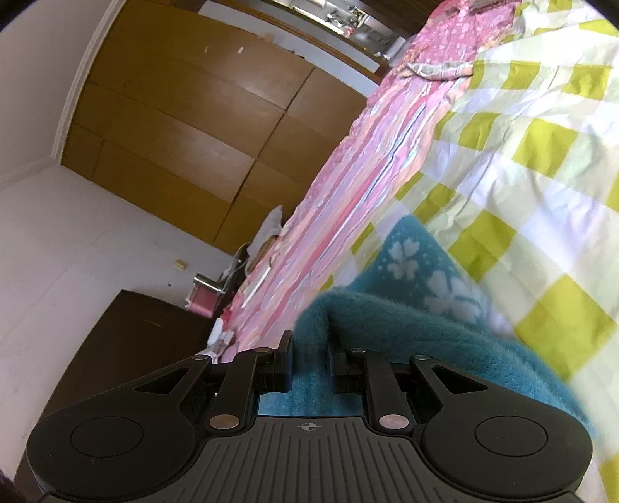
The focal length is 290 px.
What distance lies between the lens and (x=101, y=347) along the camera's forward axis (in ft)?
3.495

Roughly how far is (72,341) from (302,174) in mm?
1885

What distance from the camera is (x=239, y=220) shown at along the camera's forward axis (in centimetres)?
229.1

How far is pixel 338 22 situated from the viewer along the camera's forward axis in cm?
390.6

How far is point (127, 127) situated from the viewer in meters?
1.808

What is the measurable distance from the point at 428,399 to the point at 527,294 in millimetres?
143

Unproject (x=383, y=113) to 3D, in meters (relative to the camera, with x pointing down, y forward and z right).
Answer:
(-0.408, 0.672, 0.196)

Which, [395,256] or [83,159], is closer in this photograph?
[395,256]

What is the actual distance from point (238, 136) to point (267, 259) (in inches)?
48.43

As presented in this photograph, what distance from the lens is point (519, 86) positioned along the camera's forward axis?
0.224 metres

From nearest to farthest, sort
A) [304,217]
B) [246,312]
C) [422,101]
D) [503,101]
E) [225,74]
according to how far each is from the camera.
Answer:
[503,101], [422,101], [304,217], [246,312], [225,74]

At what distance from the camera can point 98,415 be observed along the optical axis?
0.047 m

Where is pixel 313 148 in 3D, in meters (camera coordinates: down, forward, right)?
(-0.879, 2.019, 0.028)

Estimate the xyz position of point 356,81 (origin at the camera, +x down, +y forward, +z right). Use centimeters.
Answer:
(-148.6, 194.3, 37.4)

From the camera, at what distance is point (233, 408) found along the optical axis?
62 millimetres

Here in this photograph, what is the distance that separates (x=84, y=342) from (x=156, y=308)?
0.468 m

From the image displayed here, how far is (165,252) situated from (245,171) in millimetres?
865

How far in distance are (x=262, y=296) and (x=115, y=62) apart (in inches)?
91.87

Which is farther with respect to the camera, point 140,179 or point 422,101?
point 140,179

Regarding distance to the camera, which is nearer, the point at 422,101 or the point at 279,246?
the point at 422,101

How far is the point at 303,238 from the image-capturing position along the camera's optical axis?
0.821 m

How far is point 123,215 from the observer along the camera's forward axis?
6.521 ft

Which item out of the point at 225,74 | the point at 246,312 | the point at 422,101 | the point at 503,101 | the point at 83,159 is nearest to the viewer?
the point at 503,101
